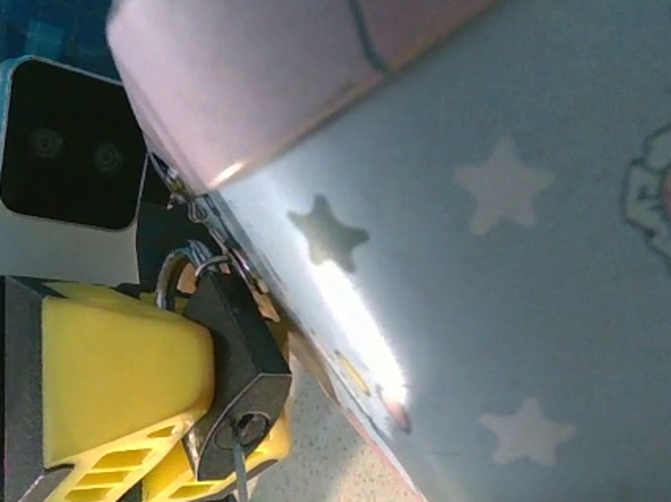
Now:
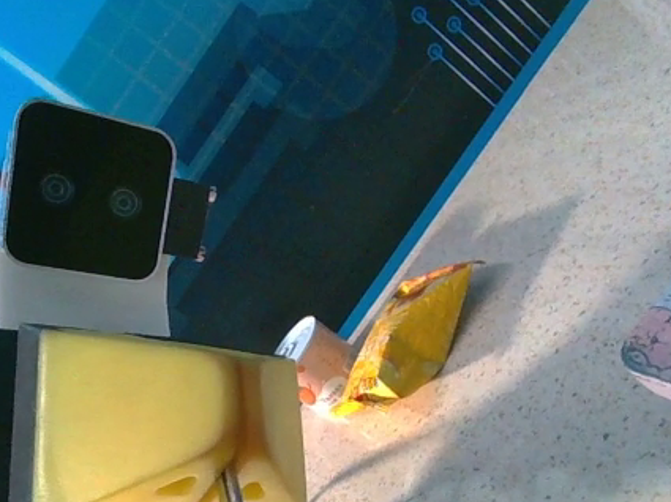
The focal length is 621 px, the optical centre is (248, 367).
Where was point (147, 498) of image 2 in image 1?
moved
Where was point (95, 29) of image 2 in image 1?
out of view
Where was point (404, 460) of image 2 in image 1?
hidden
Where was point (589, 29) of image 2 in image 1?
out of view
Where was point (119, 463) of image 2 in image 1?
moved
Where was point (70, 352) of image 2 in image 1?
moved
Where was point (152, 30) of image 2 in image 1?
out of view
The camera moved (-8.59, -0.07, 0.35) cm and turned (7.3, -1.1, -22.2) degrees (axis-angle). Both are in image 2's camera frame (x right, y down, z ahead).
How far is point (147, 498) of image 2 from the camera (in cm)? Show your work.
In image 1: it moved, so can't triangulate
Depth by eye ≈ 9.3 cm
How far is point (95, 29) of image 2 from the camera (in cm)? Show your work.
In image 1: out of view, so can't triangulate
Depth by eye ≈ 64.1 cm
